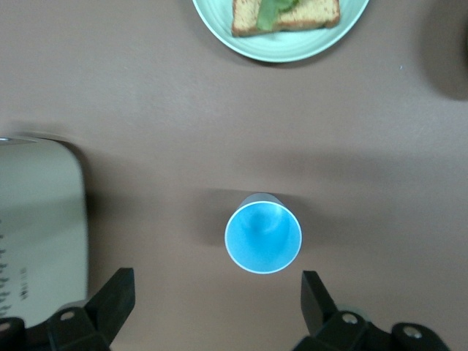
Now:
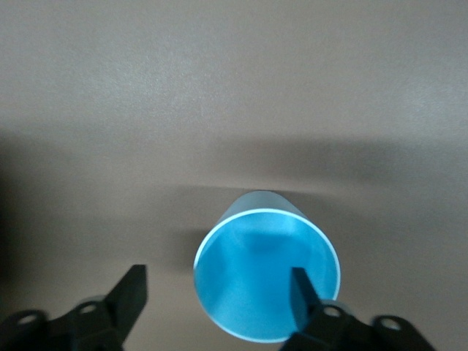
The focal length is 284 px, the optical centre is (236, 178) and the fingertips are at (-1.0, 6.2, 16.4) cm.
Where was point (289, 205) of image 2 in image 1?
[279, 202]
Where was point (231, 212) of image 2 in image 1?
[242, 205]
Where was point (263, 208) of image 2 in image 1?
[262, 200]
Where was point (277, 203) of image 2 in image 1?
[271, 200]
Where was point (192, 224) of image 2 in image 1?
[217, 215]
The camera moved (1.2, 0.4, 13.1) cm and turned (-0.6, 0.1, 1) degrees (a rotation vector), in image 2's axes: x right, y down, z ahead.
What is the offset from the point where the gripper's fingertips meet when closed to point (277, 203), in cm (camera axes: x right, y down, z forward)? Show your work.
Match in image 1: (271, 200)
Lens distortion: small
Corrected for the turn = (271, 200) rotated by (0.6, -0.1, -1) degrees = (271, 196)
Disparity in y = 196 - 203 = -7 px, too small to triangulate
Estimated depth ≈ 17.6 cm
Right of the camera = (x - centre x) · depth / focal length = (277 - 236) · 17.6 / 284 = 2.5 cm
Down from the camera = (y - centre y) · depth / focal length = (203 - 178) · 17.6 / 284 = 1.5 cm
Offset = (right, down, depth) - fingertips = (2.5, 1.5, 17.6) - (-1.0, 6.2, 16.4) = (3.5, -4.7, 1.2) cm
Between the fingers? no
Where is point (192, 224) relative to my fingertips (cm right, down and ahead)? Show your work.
Match in image 1: (217, 215)
Lens distortion: small
Corrected for the turn = (217, 215) rotated by (0.6, -0.1, -1) degrees = (217, 212)
Disparity in x = 217 - 192 = 25 px
Pixels from centre = 217 - 236 = -19 px
Depth = (focal length · move right - pixels from centre · move ahead) / disparity = (284 · 1.2 - (-19) · 13.1) / 25 = (340.8 - (-248.9)) / 25 = 589.7 / 25 = 23.6 cm
Right of the camera = (x - centre x) · depth / focal length = (192 - 236) · 23.6 / 284 = -3.7 cm
Down from the camera = (y - centre y) · depth / focal length = (224 - 178) · 23.6 / 284 = 3.8 cm
Offset = (right, down, depth) - fingertips = (-3.7, 3.8, 23.6) - (-1.0, 6.2, 16.4) = (-2.7, -2.4, 7.2) cm
Between the fingers? no
